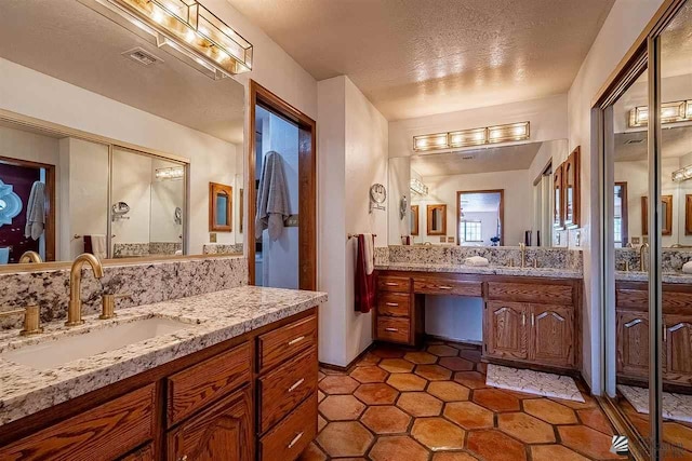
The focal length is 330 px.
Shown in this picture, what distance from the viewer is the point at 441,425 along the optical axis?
1.85 meters

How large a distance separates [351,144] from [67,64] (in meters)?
1.83

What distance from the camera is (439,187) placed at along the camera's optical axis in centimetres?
333

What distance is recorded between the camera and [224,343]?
1080 mm

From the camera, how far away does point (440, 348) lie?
3113mm

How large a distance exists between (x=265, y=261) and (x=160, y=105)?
5.62 ft

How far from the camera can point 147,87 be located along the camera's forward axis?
1.45 m

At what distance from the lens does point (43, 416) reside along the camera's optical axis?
65 centimetres

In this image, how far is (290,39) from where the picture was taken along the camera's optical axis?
2113mm

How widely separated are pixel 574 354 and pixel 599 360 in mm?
313

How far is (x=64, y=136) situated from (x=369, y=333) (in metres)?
2.55

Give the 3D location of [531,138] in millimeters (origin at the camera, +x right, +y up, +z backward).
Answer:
(1677, 831, -2941)

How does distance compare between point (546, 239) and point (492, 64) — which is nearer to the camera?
point (492, 64)

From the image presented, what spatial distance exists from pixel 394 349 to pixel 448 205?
1501 mm

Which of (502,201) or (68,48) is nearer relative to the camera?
(68,48)

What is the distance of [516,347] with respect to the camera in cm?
258

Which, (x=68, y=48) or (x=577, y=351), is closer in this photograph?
(x=68, y=48)

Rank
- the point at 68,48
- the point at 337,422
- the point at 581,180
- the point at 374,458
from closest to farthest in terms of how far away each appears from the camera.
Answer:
the point at 68,48
the point at 374,458
the point at 337,422
the point at 581,180

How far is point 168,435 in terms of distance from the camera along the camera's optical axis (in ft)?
2.90

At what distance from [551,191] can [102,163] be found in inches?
127

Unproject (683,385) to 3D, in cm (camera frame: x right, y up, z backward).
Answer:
(133, -61, -128)

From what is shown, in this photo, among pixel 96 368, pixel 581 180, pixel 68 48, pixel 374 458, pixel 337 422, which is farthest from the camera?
pixel 581 180

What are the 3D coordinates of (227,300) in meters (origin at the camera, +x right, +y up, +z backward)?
(-0.53, -0.32, -1.47)
